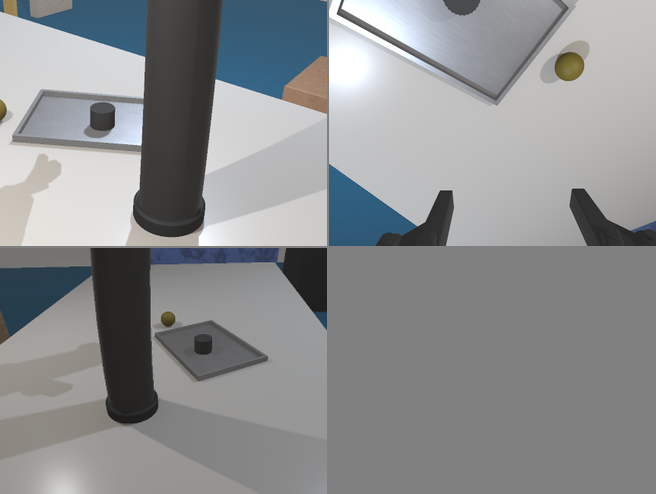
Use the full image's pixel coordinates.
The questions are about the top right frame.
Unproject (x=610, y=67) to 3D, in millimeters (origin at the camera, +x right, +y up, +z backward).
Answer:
(186, 87, -358)

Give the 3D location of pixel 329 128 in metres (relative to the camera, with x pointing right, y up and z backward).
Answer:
(-0.234, -0.007, -0.325)

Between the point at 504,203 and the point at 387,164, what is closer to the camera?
the point at 387,164

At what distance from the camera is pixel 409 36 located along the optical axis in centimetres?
27.0

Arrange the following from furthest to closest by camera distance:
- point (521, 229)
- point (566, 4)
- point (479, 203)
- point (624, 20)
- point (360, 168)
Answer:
1. point (521, 229)
2. point (479, 203)
3. point (360, 168)
4. point (624, 20)
5. point (566, 4)

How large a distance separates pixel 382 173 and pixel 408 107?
0.147 m

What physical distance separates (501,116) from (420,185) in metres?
0.210

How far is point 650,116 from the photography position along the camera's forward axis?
1.469 ft

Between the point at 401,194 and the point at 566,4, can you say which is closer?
the point at 566,4

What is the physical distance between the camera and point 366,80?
295 mm

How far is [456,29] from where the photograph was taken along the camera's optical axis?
27.6 centimetres

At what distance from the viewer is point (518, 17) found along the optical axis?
283mm

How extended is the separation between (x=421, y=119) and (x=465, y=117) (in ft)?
0.224

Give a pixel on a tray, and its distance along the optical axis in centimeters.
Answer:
(461,42), 28.7 centimeters

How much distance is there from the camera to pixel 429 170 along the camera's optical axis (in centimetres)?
41.6

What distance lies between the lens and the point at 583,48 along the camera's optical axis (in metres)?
0.329

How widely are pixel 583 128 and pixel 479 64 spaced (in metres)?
0.242

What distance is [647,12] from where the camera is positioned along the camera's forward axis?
1.037 ft

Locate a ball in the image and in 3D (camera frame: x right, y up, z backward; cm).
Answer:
(569,66), at (10.2, 7.5, -30.1)
